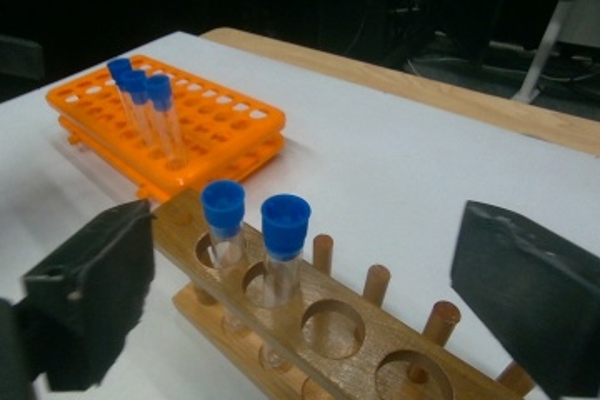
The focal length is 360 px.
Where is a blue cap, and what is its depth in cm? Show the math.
Position in the image: (285, 207)
Endpoints: (286, 195), (286, 259)
Size in pixels = 259 - 195 = 64 px
Actual size ~ 2.2 cm
Depth = focal length * actual size / size in pixels = 360 * 2.2 / 64 = 12.4 cm
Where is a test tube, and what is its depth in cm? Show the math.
Position in the image: (167, 127)
Endpoints: (155, 76), (176, 167)
Size in pixels = sqrt((176 - 155)**2 + (167 - 76)**2) = 93 px
Actual size ~ 6.6 cm
Depth = focal length * actual size / size in pixels = 360 * 6.6 / 93 = 25.5 cm
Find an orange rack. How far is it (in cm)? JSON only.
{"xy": [230, 124], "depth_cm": 30.7}
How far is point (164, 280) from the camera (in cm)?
25.5
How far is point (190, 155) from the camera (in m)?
0.28
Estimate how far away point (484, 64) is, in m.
1.77
